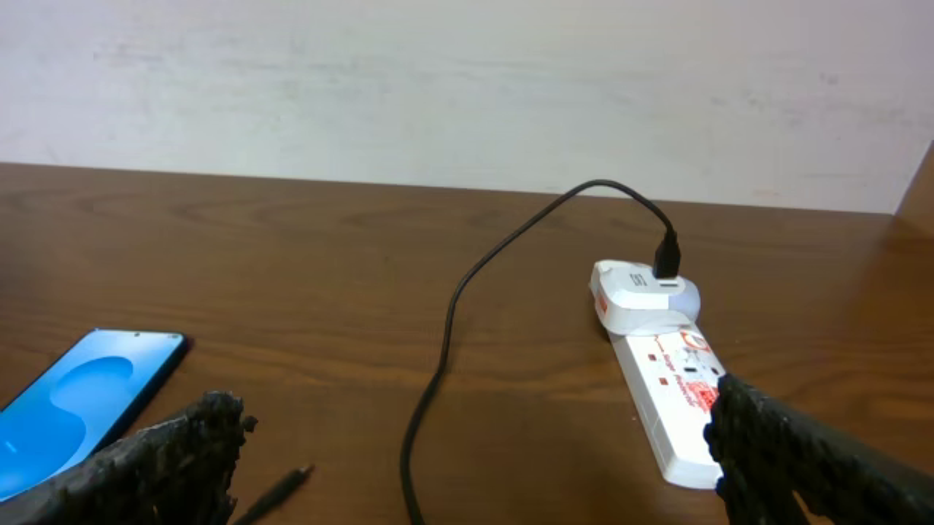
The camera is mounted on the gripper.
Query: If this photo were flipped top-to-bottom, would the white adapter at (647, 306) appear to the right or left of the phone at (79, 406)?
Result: right
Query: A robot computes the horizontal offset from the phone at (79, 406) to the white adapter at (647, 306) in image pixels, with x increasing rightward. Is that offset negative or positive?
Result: positive
